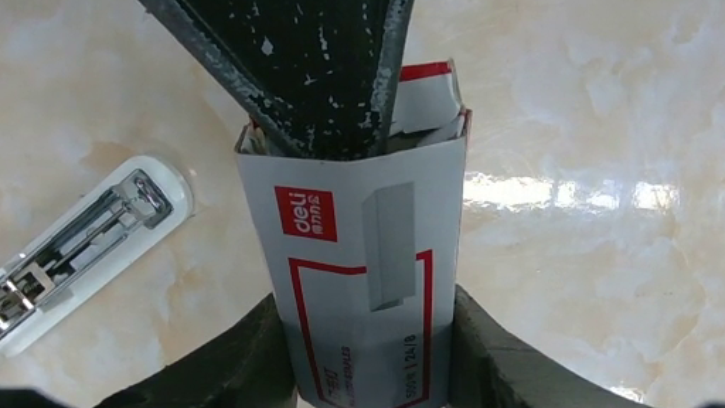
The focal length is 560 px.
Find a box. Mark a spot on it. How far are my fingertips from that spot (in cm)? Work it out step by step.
Where the fingertips would meet: pixel (370, 297), depth ≈ 14.9 cm
Box: pixel (357, 235), depth ≈ 9.3 cm
Forward = object depth - fingertip depth = 9.3 - 14.9 = -5.6 cm
Right of the fingertips ≈ -0.3 cm
Down from the fingertips ≈ -1.8 cm
Distance = √(forward² + right² + down²) = √((-5.6)² + (-0.3)² + (-1.8)²) = 5.9 cm
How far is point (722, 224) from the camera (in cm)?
20.2
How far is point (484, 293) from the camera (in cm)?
21.2
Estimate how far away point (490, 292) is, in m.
0.212
